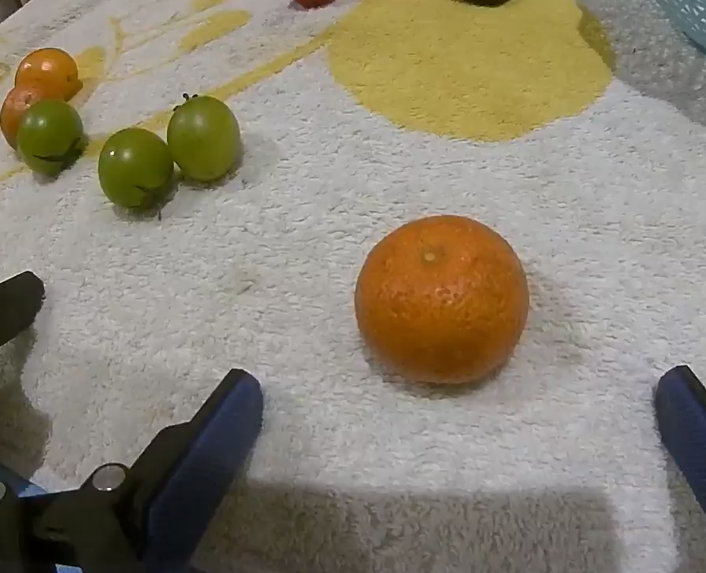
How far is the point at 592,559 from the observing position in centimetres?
8.2

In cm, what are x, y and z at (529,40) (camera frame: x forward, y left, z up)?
(18.8, -7.7, 11.2)

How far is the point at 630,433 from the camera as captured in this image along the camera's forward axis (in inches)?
3.70

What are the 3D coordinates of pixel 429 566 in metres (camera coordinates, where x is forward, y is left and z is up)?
(0.091, -0.013, -0.061)

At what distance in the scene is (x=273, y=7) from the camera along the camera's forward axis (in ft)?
0.819

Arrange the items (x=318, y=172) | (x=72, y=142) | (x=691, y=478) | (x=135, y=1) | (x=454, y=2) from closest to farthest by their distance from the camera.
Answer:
(x=691, y=478) < (x=318, y=172) < (x=72, y=142) < (x=454, y=2) < (x=135, y=1)

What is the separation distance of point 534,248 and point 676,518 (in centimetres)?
8.1

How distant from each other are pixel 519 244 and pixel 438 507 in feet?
0.244

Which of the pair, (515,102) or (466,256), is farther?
(515,102)

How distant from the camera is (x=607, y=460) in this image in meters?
0.093

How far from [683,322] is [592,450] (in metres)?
0.042

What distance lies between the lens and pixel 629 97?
0.154 m

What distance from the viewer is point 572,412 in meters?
0.101

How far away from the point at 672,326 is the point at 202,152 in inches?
6.07

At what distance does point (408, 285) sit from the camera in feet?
0.318

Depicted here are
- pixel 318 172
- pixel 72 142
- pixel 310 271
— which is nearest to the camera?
pixel 310 271

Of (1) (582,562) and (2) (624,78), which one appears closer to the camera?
(1) (582,562)

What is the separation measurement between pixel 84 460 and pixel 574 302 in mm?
143

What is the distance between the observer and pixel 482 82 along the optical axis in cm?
17.5

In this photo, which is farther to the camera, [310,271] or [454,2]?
[454,2]

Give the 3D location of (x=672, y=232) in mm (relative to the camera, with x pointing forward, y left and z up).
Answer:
(117, -91, 14)

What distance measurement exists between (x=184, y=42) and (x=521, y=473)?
0.268m

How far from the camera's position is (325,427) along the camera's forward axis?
0.371ft
